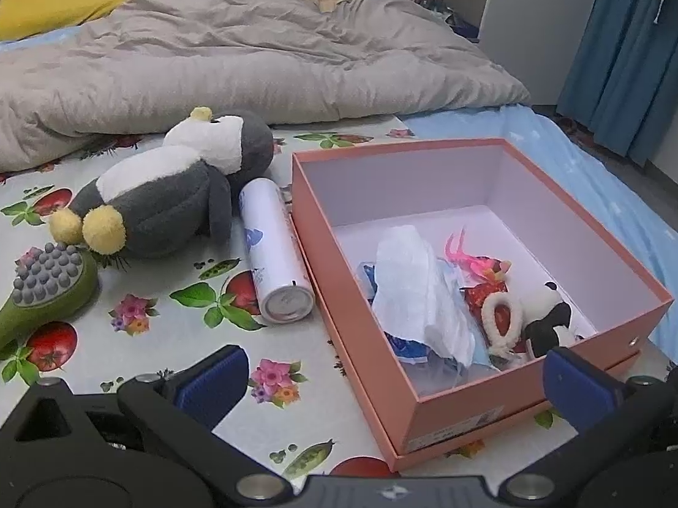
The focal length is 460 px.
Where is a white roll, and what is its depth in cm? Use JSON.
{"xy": [283, 292], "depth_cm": 44.6}
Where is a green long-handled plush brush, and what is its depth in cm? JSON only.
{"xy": [56, 286], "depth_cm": 38.7}
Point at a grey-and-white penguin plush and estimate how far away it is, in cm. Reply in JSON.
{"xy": [147, 203], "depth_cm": 41.8}
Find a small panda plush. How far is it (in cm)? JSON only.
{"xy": [546, 311], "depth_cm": 46.9}
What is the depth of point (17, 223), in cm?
48.5
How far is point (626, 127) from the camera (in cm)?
213.4
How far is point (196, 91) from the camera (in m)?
0.671
